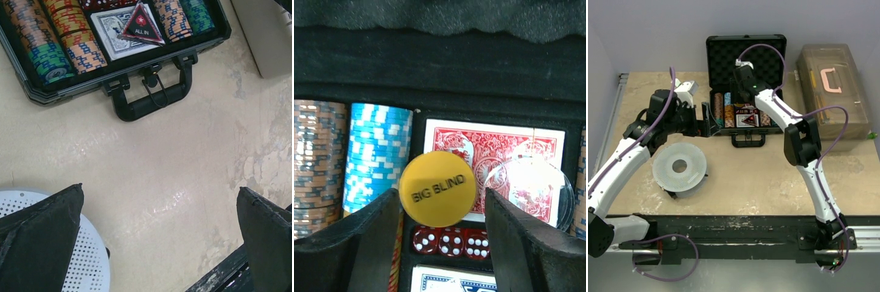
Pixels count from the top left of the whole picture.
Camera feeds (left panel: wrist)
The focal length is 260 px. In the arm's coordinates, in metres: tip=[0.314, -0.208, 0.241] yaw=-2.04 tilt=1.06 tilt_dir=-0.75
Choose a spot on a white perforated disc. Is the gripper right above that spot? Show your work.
White perforated disc: at (85, 258)
Where the gripper would land: (90, 188)
Offset right in the image ≈ -0.013 m
Offset up in the image ≈ -0.074 m
Image right, in the arm's axes = (cos(yaw), sin(yaw)) = (cos(-2.04), sin(-2.04)) = (-0.452, -0.892)
Image up, in the arm's axes = (-sin(yaw), cos(yaw)) = (0.892, -0.452)
Move = offset right * image right + offset up * image up = -0.013 * (-0.452, -0.892) + (-0.074) * (0.892, -0.452) = (-0.060, 0.045) m
New position = tip + move = (0.314, -0.208) + (-0.060, 0.045) = (0.254, -0.163) m
Length of the move = sqrt((-0.060)^2 + 0.045^2) = 0.075 m
Lined up (within 0.02 m)? 0.075 >= 0.02, so no
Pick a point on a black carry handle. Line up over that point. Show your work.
Black carry handle: at (149, 100)
Where the gripper would land: (90, 188)
Offset right in the image ≈ 0.071 m
Offset up in the image ≈ 0.126 m
Image right, in the arm's axes = (cos(yaw), sin(yaw)) = (cos(-2.04), sin(-2.04)) = (-0.452, -0.892)
Image up, in the arm's axes = (-sin(yaw), cos(yaw)) = (0.892, -0.452)
Move = offset right * image right + offset up * image up = 0.071 * (-0.452, -0.892) + 0.126 * (0.892, -0.452) = (0.080, -0.120) m
New position = tip + move = (0.314, -0.208) + (0.080, -0.120) = (0.394, -0.328) m
Length of the move = sqrt(0.080^2 + (-0.120)^2) = 0.144 m
Lined up to begin with (within 0.02 m)? 0.144 >= 0.02, so no
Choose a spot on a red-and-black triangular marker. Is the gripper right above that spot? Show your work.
Red-and-black triangular marker: at (142, 27)
Where the gripper would land: (90, 188)
Offset right in the image ≈ 0.052 m
Offset up in the image ≈ 0.226 m
Image right, in the arm's axes = (cos(yaw), sin(yaw)) = (cos(-2.04), sin(-2.04)) = (-0.452, -0.892)
Image up, in the arm's axes = (-sin(yaw), cos(yaw)) = (0.892, -0.452)
Move = offset right * image right + offset up * image up = 0.052 * (-0.452, -0.892) + 0.226 * (0.892, -0.452) = (0.178, -0.149) m
New position = tip + move = (0.314, -0.208) + (0.178, -0.149) = (0.492, -0.357) m
Length of the move = sqrt(0.178^2 + (-0.149)^2) = 0.232 m
Lined up (within 0.02 m)? 0.232 >= 0.02, so no
